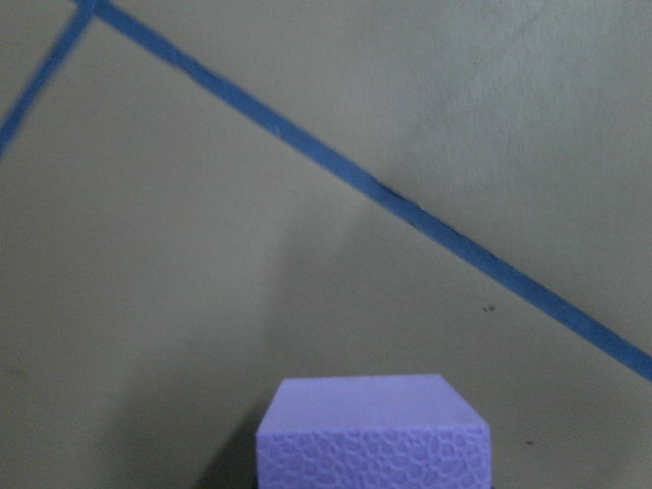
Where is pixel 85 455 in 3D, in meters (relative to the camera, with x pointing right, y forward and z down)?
(-0.117, 0.227, 0.103)

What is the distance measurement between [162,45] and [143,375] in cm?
16.1

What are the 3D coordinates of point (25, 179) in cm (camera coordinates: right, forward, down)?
(-14.9, 23.2, -3.1)

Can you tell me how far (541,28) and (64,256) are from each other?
0.839 ft

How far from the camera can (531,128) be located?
224mm

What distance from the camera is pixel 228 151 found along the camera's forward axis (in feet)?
0.75

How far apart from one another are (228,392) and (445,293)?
0.11 m

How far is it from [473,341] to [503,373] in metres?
0.02

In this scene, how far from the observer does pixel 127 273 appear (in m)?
0.23

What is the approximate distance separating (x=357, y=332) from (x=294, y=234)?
0.06 metres

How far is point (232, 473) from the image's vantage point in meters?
0.22

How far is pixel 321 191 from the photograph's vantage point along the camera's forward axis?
0.744 feet

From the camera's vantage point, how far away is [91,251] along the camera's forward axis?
0.23 metres

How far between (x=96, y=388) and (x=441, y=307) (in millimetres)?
171

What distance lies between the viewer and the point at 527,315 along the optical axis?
0.22 meters

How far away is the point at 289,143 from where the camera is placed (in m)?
0.23

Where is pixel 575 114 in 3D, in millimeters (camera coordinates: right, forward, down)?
(118, 223, -61)

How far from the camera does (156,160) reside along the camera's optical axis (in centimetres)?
23.0
